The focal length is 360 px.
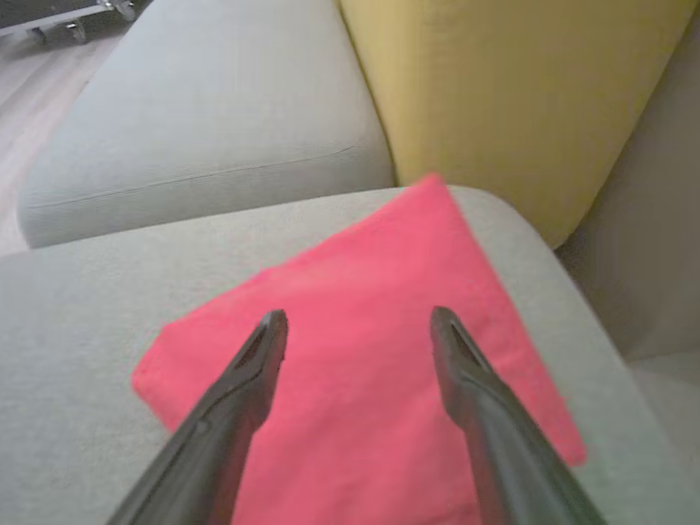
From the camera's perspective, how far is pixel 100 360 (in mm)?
255

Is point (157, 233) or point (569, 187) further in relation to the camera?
point (569, 187)

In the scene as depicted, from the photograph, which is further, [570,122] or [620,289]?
[620,289]

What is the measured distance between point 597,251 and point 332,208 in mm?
474

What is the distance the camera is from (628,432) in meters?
0.206

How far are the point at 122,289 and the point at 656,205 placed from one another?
621 millimetres

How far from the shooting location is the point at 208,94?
22.68 inches

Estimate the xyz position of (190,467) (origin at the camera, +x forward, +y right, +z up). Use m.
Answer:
(0.059, -0.028, -0.035)

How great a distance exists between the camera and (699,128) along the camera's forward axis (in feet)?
1.283

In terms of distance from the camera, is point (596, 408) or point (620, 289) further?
point (620, 289)

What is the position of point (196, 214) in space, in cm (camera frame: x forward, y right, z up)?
(49.5, -20.8, 6.5)

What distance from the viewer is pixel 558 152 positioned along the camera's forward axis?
0.457 metres

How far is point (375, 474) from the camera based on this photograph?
0.188m

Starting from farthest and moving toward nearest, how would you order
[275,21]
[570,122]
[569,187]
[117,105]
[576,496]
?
1. [275,21]
2. [117,105]
3. [569,187]
4. [570,122]
5. [576,496]

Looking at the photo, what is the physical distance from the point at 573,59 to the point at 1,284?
0.604 metres

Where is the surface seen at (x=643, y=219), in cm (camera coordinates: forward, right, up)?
(48.4, 40.1, 5.9)

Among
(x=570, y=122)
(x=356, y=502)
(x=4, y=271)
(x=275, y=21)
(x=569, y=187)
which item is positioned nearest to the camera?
(x=356, y=502)

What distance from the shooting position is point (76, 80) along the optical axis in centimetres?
169.9

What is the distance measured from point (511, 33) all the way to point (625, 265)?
38.5cm

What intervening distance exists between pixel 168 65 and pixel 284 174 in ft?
1.222

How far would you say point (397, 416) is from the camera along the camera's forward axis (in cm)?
19.7

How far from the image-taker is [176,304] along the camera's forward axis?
0.287 m
